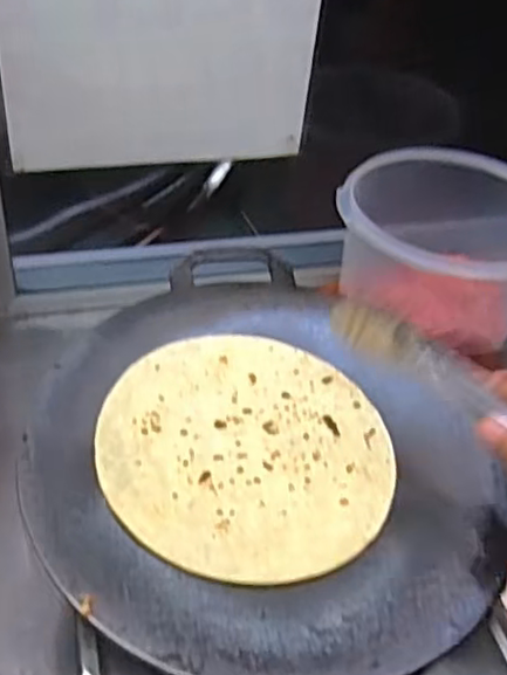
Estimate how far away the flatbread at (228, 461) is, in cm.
53.6
